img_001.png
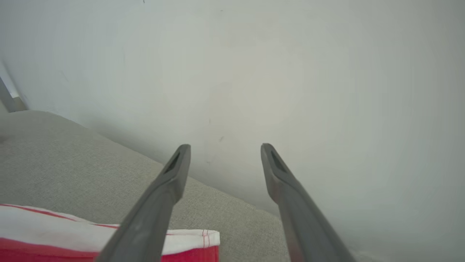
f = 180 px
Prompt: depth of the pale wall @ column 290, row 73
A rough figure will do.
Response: 0.26 metres

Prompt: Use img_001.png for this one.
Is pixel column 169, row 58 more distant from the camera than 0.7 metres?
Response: no

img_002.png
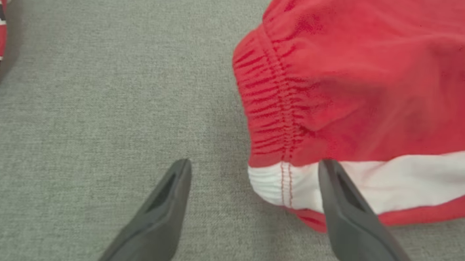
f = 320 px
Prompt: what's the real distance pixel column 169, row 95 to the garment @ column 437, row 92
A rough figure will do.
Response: 0.14 metres

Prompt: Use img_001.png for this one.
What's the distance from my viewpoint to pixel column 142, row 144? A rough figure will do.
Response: 0.52 metres

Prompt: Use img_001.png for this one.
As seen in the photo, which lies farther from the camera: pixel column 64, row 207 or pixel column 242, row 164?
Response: pixel column 242, row 164

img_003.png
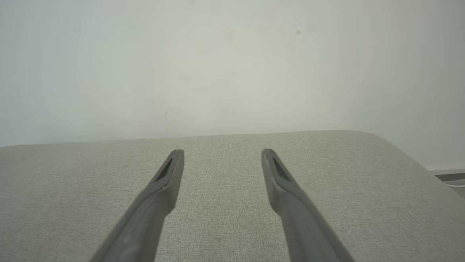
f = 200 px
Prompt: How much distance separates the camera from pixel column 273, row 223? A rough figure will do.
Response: 0.23 metres

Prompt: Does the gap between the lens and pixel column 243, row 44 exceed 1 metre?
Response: no

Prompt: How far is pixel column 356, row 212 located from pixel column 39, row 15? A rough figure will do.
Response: 0.77 metres

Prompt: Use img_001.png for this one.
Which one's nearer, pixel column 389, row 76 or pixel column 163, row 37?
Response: pixel column 389, row 76

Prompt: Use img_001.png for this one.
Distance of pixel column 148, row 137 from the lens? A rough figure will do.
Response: 0.49 metres

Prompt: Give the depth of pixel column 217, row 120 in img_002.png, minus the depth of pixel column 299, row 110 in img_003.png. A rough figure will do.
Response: -0.40 metres

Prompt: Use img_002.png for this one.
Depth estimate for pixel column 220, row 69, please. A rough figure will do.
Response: 0.20 metres

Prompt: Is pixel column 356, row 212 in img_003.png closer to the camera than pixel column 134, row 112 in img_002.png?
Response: no

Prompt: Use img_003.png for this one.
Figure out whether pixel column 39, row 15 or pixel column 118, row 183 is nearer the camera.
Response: pixel column 118, row 183

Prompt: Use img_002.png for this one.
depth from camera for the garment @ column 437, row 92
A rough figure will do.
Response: 0.14 metres

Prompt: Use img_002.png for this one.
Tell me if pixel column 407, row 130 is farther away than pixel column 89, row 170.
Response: no

